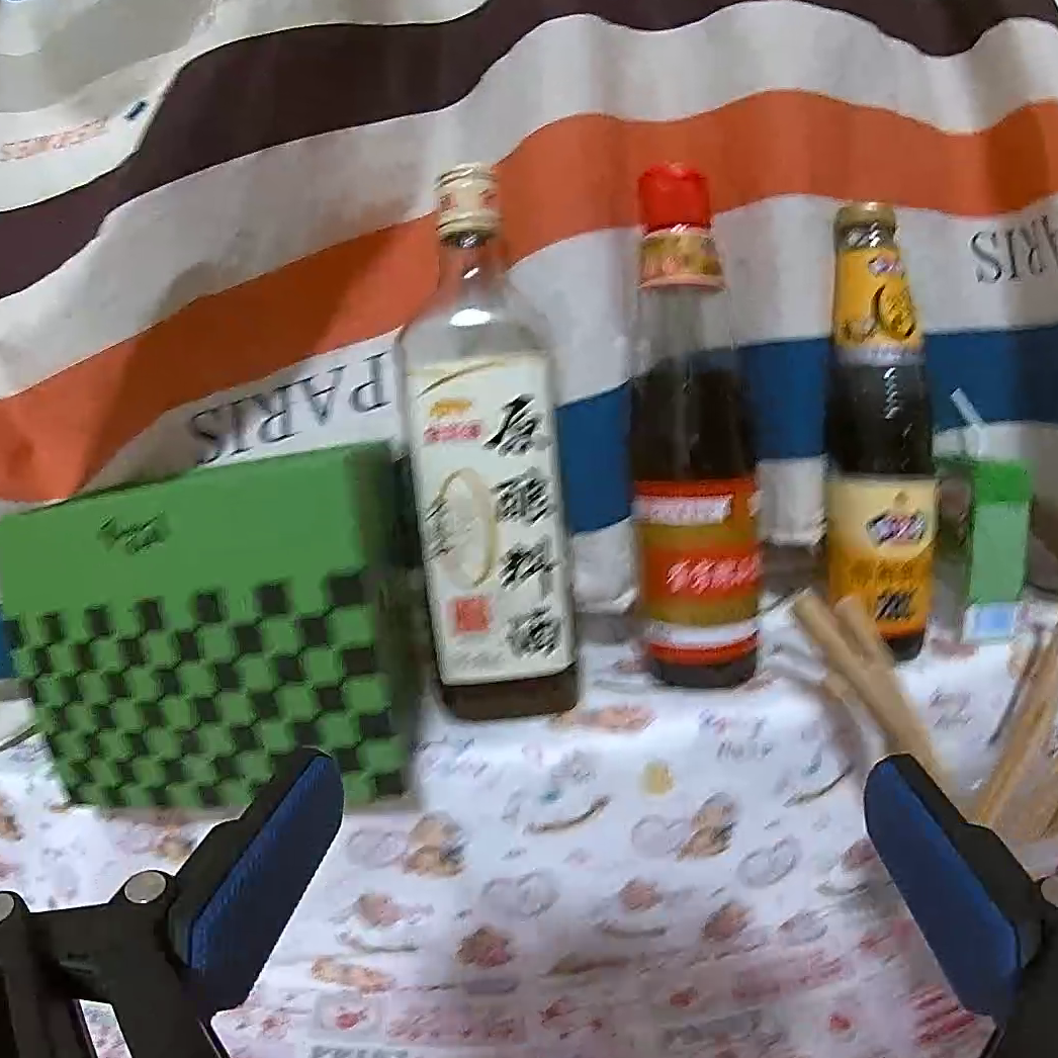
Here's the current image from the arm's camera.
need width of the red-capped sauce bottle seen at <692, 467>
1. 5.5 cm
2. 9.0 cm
1. 5.5 cm
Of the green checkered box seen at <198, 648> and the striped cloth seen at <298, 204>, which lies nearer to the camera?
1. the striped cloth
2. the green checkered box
2. the green checkered box
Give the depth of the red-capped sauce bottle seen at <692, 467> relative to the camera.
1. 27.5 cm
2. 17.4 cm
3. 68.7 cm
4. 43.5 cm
1. 27.5 cm
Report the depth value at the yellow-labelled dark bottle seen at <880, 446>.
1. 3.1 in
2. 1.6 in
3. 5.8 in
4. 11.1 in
4. 11.1 in
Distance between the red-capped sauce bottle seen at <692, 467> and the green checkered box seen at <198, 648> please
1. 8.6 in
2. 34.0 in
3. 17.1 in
1. 8.6 in
